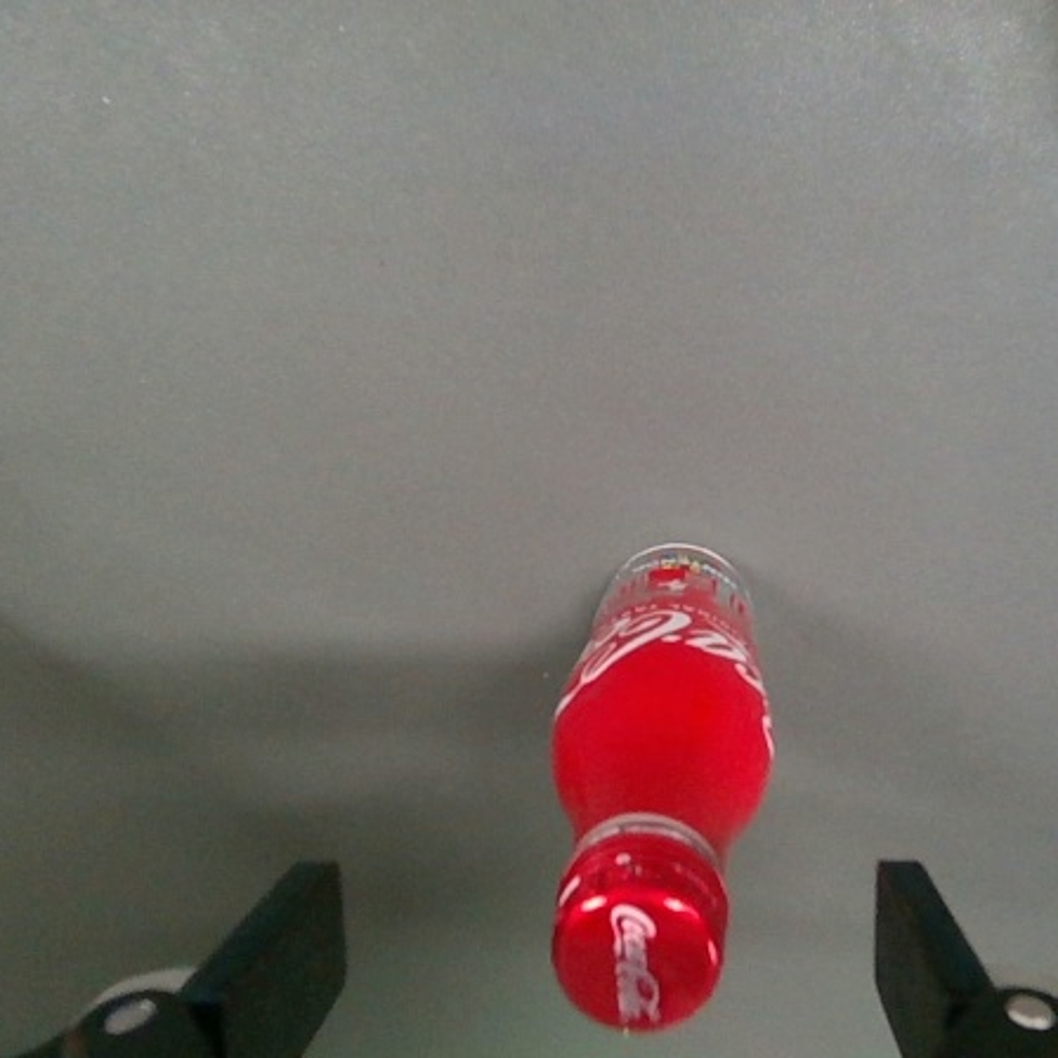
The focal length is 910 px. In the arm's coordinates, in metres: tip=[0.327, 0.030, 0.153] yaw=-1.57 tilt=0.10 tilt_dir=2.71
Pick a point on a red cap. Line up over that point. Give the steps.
Red cap: at (641, 910)
Spot straight below the gripper: (598, 880)
Offset right in the picture: about 0.008 m
Offset up in the picture: about 0.002 m
Picture right, in the arm's axes = (cos(yaw), sin(yaw)) = (cos(-1.57), sin(-1.57)) = (0.001, -1.000)
Picture up, in the arm's axes = (-sin(yaw), cos(yaw)) = (1.000, 0.001)
Move = offset right * picture right + offset up * picture up = 0.008 * (0.001, -1.000) + 0.002 * (1.000, 0.001) = (0.002, -0.008) m
Target = tip + move = (0.327, 0.030) + (0.002, -0.008) = (0.329, 0.022) m
Distance to move = sqrt(0.002^2 + (-0.008)^2) = 0.008 m
Lined up to begin with (within 0.02 m)? 0.008 < 0.02, so yes
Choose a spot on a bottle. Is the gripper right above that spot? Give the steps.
Bottle: at (662, 745)
Spot straight below the gripper: (598, 880)
Offset right in the picture: about 0.010 m
Offset up in the picture: about 0.011 m
Picture right, in the arm's axes = (cos(yaw), sin(yaw)) = (cos(-1.57), sin(-1.57)) = (0.001, -1.000)
Picture up, in the arm's axes = (-sin(yaw), cos(yaw)) = (1.000, 0.001)
Move = offset right * picture right + offset up * picture up = 0.010 * (0.001, -1.000) + 0.011 * (1.000, 0.001) = (0.011, -0.010) m
Target = tip + move = (0.327, 0.030) + (0.011, -0.010) = (0.338, 0.020) m
Distance to move = sqrt(0.011^2 + (-0.010)^2) = 0.015 m
Lined up (within 0.02 m)? 0.015 < 0.02, so yes
